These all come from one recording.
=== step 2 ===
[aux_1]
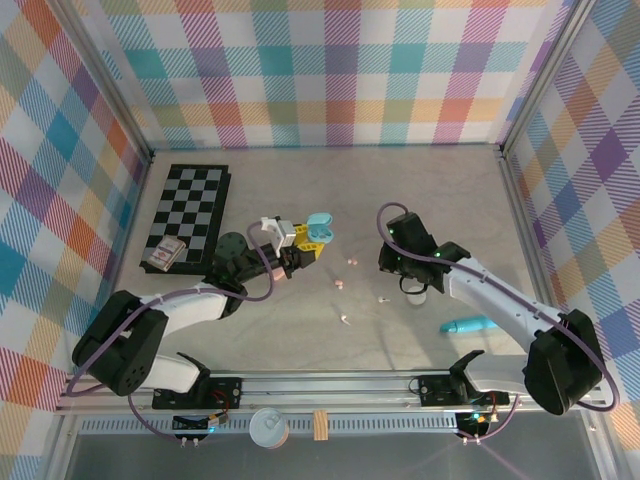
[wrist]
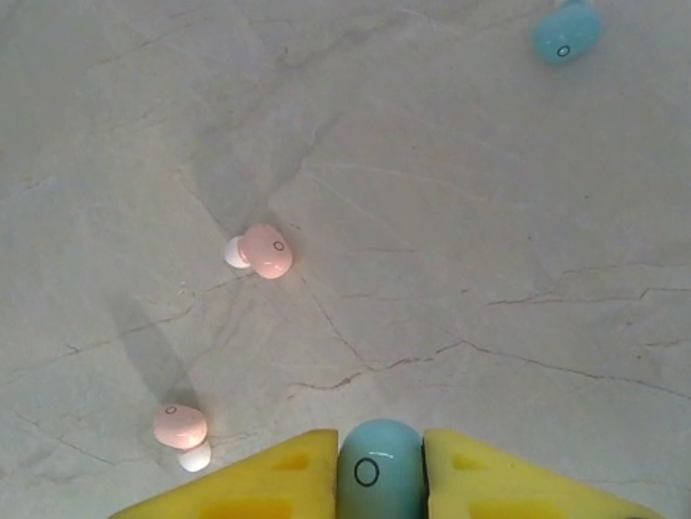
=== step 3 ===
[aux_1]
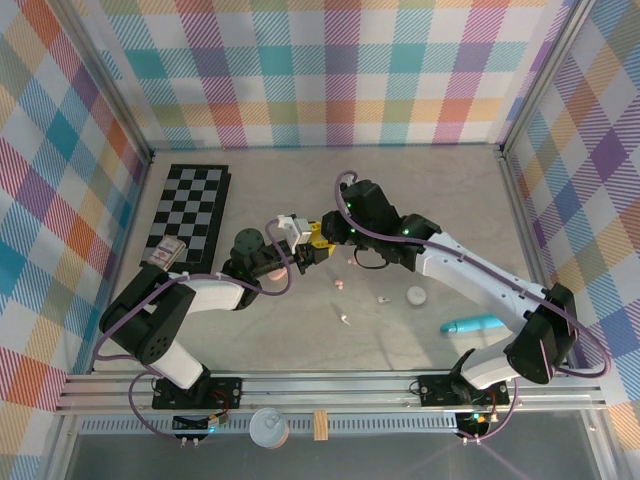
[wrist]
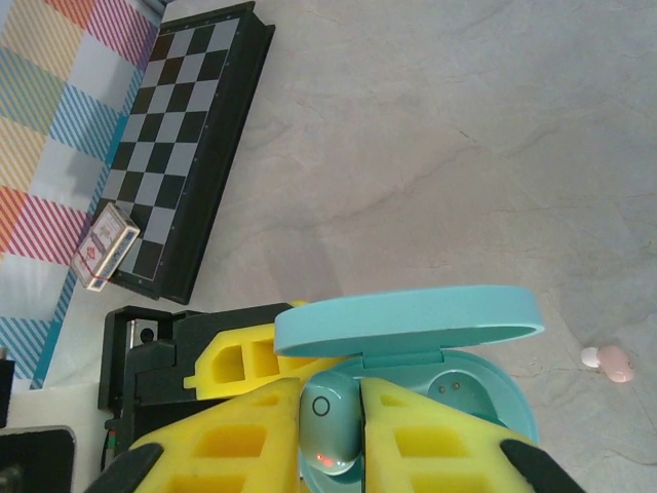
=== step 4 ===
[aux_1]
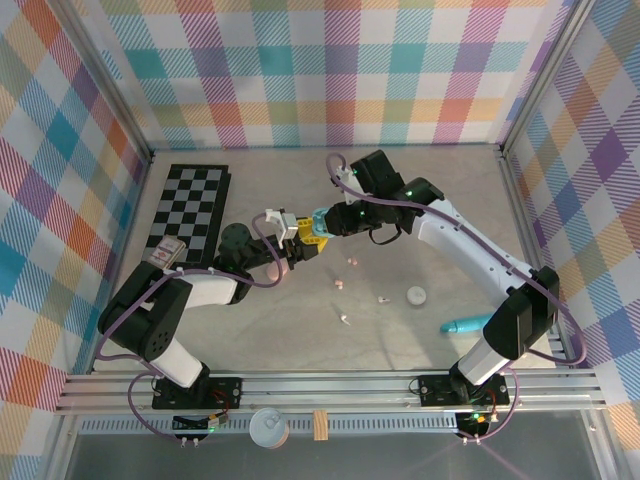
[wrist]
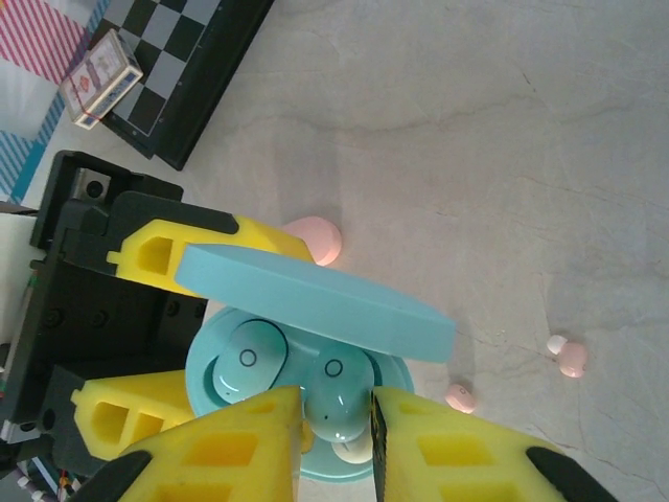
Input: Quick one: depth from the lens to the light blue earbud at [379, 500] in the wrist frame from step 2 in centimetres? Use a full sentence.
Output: Seen from the camera, the light blue earbud at [379, 500] in the wrist frame from step 2 lies at a depth of 8.4 centimeters.
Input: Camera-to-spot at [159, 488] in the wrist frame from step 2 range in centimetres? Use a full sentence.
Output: Looking through the camera, the spot at [159, 488] in the wrist frame from step 2 is about 24.3 centimeters away.
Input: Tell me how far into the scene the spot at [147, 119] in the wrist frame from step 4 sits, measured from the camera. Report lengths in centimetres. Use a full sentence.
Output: The depth at the spot at [147, 119] in the wrist frame from step 4 is 40.7 centimeters.
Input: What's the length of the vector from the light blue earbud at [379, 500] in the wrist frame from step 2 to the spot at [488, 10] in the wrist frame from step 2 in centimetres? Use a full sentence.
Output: In the real scene, the light blue earbud at [379, 500] in the wrist frame from step 2 and the spot at [488, 10] in the wrist frame from step 2 are separated by 17.7 centimeters, point to point.
